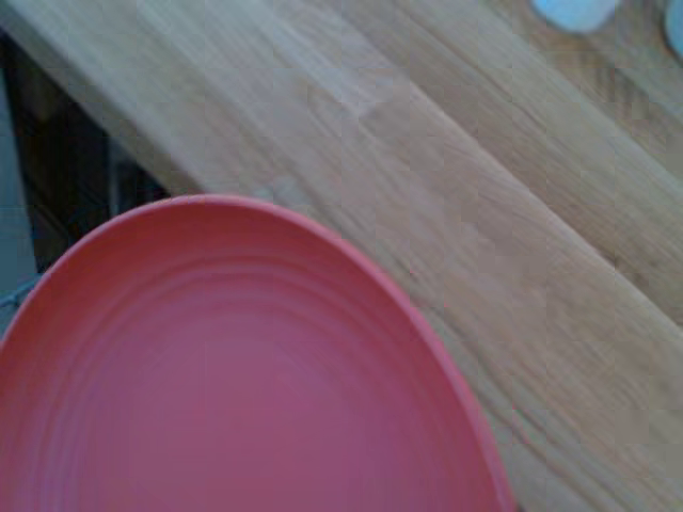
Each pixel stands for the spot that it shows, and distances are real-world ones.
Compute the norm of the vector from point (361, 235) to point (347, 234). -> Approximately 7 mm.
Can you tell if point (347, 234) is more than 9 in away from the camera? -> yes
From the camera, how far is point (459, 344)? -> About 300 mm.
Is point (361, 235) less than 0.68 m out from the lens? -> yes
